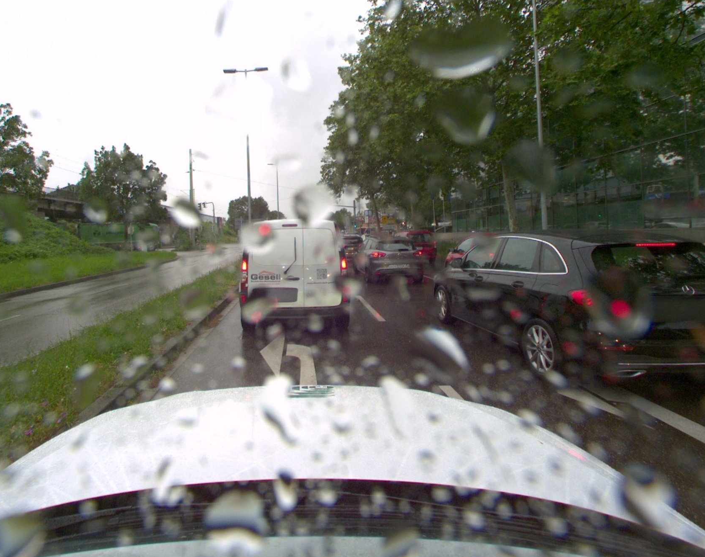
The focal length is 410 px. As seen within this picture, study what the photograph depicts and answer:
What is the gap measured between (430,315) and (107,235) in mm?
47459

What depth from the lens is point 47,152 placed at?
1707 centimetres

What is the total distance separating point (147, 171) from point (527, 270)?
30.7m

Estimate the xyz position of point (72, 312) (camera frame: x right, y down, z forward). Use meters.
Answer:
(-6.47, 0.81, 8.73)

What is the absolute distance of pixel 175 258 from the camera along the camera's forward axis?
102 feet

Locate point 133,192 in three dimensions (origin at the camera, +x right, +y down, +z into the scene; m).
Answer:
(-18.37, -6.97, 31.33)

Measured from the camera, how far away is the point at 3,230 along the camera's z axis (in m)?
24.8

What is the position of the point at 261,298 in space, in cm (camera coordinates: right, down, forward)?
(-140, 28, 603)

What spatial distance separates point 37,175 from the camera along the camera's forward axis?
17315 mm

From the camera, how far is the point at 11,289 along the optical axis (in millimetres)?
12606

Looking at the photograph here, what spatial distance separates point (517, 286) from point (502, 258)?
59 cm

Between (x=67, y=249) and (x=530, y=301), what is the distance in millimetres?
30929

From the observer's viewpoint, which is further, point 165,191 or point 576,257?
point 165,191

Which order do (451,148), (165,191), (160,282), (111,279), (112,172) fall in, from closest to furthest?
1. (160,282)
2. (111,279)
3. (451,148)
4. (112,172)
5. (165,191)

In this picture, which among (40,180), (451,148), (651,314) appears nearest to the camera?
(651,314)

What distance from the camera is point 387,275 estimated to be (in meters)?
12.5

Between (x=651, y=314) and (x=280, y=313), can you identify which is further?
(x=280, y=313)

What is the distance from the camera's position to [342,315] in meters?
6.18

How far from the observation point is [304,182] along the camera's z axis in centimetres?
597

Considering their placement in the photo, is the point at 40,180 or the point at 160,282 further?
the point at 40,180

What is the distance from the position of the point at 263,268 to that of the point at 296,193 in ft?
4.05

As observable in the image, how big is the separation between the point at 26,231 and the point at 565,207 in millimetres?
49909

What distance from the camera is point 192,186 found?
163ft
